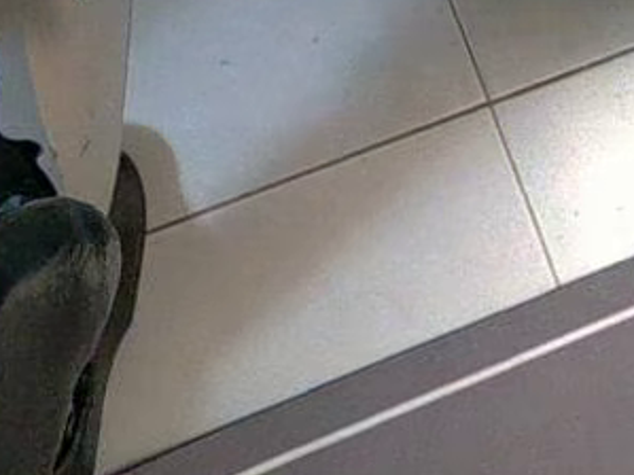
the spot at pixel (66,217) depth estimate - 9.4 centimeters
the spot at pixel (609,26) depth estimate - 61.4 centimeters
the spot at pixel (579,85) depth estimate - 61.4 centimeters
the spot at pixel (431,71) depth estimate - 60.5 centimeters
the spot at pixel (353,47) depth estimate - 59.9 centimeters
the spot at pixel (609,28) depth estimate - 61.4 centimeters
